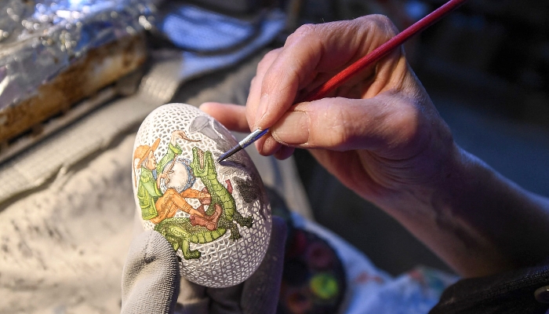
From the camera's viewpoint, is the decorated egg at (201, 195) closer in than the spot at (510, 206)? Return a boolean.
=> true
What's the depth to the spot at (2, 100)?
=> 28.1 cm
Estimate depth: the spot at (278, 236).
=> 27.0 cm
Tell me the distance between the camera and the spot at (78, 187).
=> 30.4 cm
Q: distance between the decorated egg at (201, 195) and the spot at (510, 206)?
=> 16.1 cm
